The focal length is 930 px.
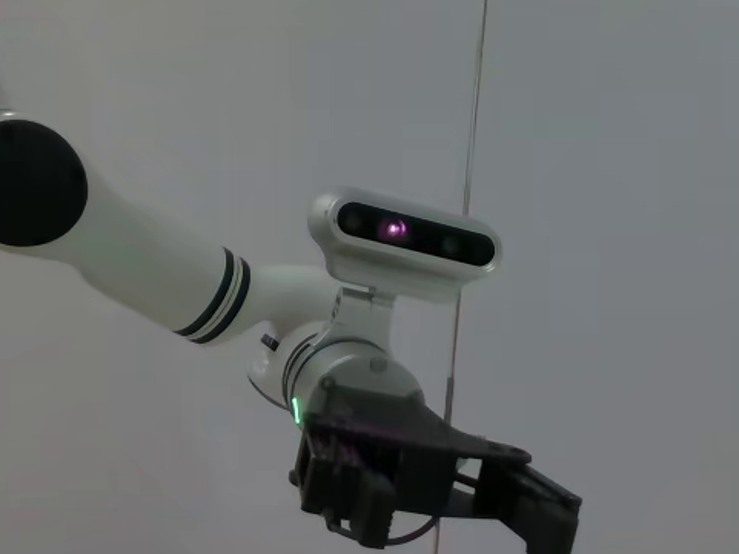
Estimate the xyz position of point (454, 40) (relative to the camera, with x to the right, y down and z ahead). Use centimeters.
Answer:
(6.5, -18.0, 71.6)

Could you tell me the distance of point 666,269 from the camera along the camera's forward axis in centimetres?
72.8

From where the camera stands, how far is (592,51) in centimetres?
71.6

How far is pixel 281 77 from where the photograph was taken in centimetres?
72.0

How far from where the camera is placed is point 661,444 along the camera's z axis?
0.738m

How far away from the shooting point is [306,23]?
2.350 feet

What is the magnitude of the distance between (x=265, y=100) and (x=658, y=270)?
0.334 m

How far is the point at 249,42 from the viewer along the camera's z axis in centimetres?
71.8

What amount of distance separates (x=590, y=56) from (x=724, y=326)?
9.35 inches

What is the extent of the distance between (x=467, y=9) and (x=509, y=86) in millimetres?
65

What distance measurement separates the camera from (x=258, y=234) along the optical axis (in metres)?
0.727

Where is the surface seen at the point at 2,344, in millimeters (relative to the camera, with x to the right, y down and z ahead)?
(-281, 52, 733)

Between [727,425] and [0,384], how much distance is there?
573 mm

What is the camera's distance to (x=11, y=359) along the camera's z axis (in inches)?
28.93

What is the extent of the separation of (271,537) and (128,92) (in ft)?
1.198

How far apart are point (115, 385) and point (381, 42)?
1.106ft

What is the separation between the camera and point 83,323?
735mm

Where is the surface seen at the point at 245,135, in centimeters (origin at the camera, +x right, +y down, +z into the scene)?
(-9.5, -10.8, 72.4)
